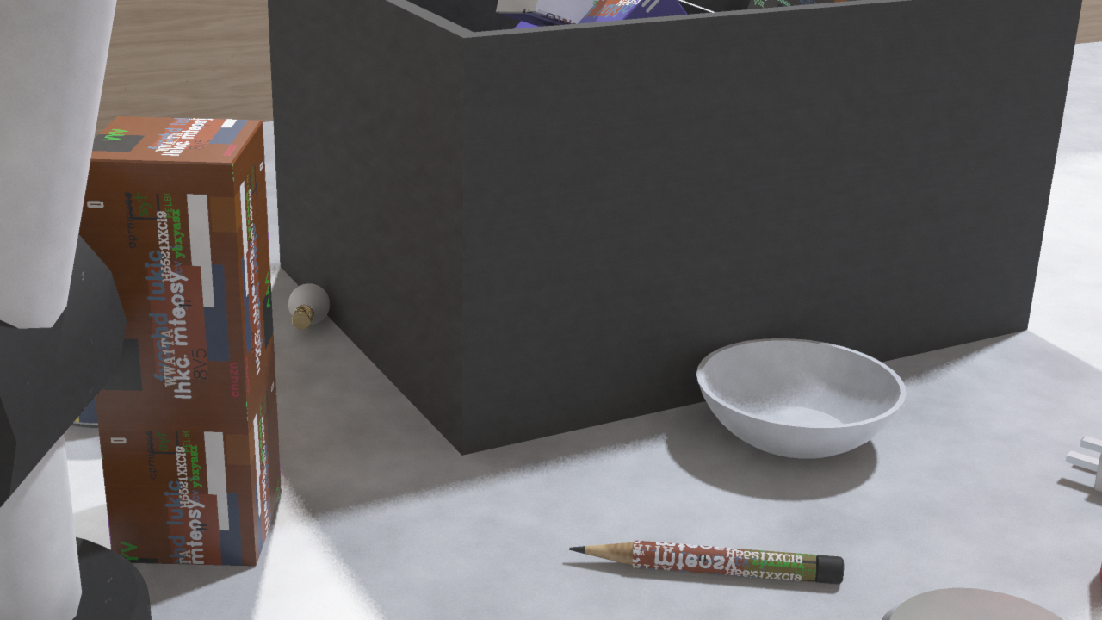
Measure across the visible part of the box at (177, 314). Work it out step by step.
Real size ≈ 20.0 cm
Opposite edges: (167, 118), (190, 564)
Apparent size = sqrt((190 - 167)^2 + (564 - 118)^2) = 447 px
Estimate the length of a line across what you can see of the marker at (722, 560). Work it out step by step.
Real size ≈ 12.4 cm
Opposite edges: (569, 548), (843, 570)
Apparent size = sqrt((843 - 569)^2 + (570 - 548)^2) = 275 px
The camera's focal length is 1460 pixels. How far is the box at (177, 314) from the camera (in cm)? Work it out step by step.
Depth = focal length * real size / apparent size = 1460 * 20.0 / 447 = 65.3 cm
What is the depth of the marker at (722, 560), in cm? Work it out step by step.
Depth = focal length * real size / apparent size = 1460 * 12.4 / 275 = 65.8 cm
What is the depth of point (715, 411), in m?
0.768
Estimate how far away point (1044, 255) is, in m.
1.072
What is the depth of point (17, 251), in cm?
48.2
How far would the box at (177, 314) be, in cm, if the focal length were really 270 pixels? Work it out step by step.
Depth = focal length * real size / apparent size = 270 * 20.0 / 447 = 12.1 cm
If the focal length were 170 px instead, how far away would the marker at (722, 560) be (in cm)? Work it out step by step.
Depth = focal length * real size / apparent size = 170 * 12.4 / 275 = 7.7 cm
